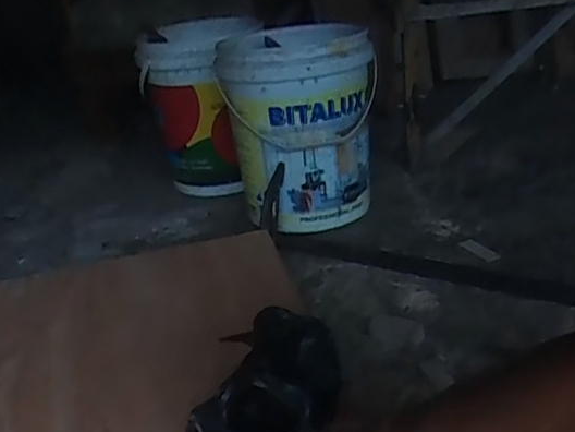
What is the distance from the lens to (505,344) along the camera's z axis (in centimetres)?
85.8

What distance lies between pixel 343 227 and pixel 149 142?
0.678 metres

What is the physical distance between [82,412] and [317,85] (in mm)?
652

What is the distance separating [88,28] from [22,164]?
1.485 ft

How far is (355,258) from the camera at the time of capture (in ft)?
3.528

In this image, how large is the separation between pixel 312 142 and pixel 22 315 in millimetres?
564

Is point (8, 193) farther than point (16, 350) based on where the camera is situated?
Yes

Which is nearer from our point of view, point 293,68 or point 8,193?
point 293,68

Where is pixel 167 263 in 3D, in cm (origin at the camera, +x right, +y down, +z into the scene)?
(-19.7, 7.7, 99.6)

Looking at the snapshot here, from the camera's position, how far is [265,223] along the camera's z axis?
119.6cm

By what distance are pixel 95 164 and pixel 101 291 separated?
31.84 inches

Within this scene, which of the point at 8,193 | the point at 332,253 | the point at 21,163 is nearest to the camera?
the point at 332,253

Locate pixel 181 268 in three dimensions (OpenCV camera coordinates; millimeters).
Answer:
(-170, 85, 978)

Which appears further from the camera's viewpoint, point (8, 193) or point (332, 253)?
point (8, 193)

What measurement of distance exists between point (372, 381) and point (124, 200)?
847 millimetres

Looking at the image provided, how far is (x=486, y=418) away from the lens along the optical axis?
0.445m

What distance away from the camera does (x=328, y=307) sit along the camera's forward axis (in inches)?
37.89

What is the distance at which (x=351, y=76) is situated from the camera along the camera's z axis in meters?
1.089

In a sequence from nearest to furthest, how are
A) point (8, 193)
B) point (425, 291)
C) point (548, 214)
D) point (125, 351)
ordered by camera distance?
1. point (125, 351)
2. point (425, 291)
3. point (548, 214)
4. point (8, 193)

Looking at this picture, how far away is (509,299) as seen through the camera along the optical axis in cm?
93.4

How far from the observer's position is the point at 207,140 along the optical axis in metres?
1.352

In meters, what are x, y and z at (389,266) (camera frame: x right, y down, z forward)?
(0.174, 0.086, 1.040)

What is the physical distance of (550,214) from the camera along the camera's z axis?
1.183 meters
